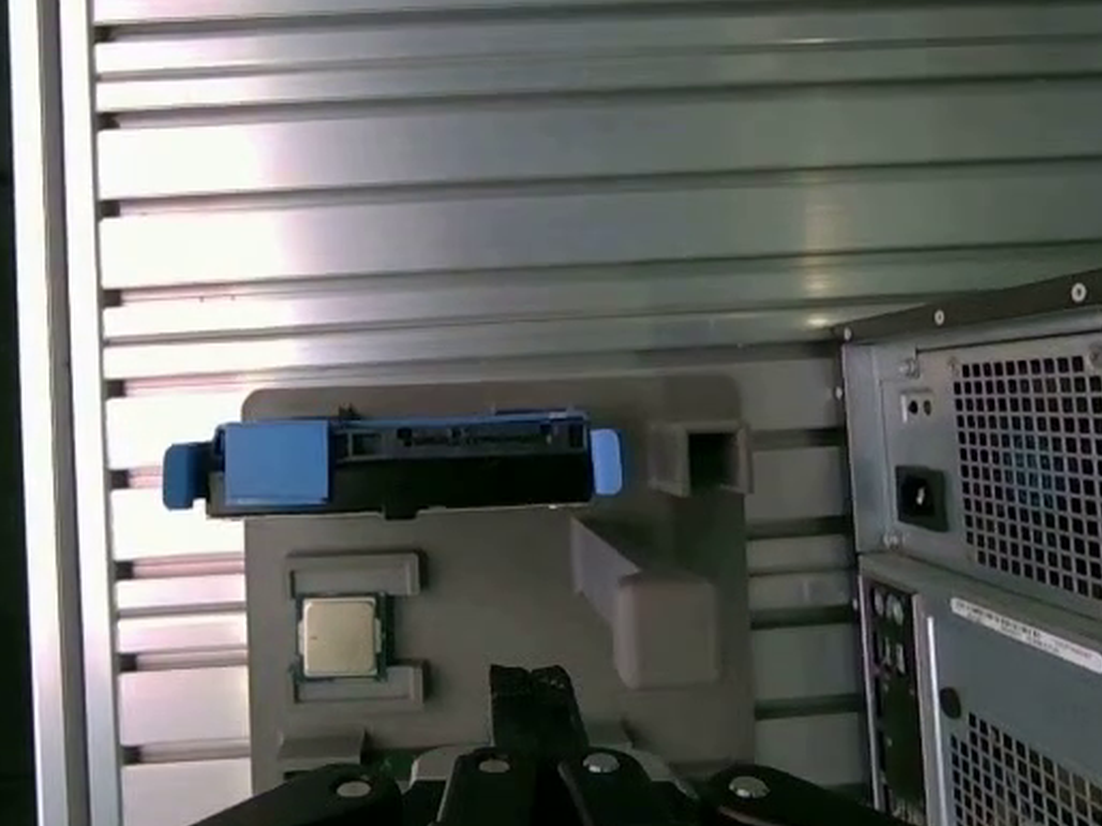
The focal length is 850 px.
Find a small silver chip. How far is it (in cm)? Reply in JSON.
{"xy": [339, 627], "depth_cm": 34.8}
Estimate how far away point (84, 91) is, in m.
0.37
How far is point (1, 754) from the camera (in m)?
1.13
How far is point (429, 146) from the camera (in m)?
0.38
